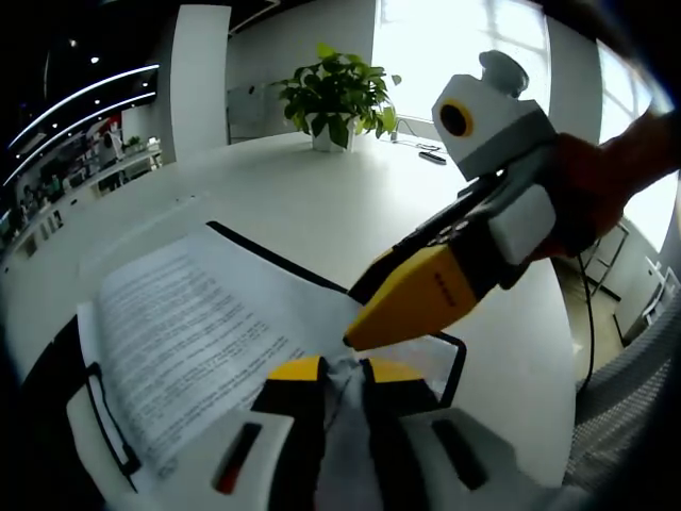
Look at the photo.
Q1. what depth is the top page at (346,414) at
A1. Approximately 3.7 in

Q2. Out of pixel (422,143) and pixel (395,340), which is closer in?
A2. Pixel (395,340)

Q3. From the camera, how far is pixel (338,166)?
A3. Approximately 19.7 in

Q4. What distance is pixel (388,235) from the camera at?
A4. Approximately 10.0 in

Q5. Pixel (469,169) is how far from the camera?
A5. Approximately 4.9 in

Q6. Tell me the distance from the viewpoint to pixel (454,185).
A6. Approximately 17.9 in

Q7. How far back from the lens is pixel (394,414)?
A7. Approximately 2.4 in

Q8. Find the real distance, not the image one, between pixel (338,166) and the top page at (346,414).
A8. Approximately 19.7 in

